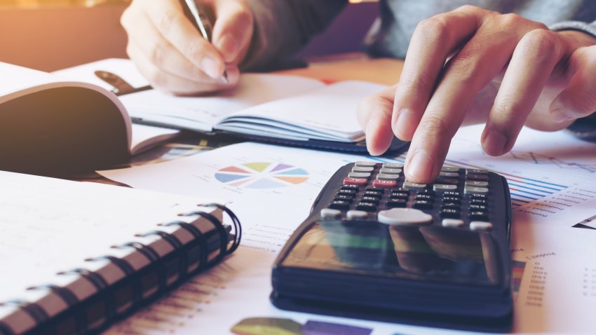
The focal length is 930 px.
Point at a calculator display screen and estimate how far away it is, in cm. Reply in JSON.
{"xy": [398, 252], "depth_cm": 32.1}
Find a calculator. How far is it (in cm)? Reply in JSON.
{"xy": [403, 250], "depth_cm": 32.2}
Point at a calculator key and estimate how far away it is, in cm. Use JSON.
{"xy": [404, 216], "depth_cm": 34.5}
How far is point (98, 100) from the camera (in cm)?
46.6
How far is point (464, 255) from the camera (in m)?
0.320
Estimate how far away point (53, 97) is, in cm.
45.2
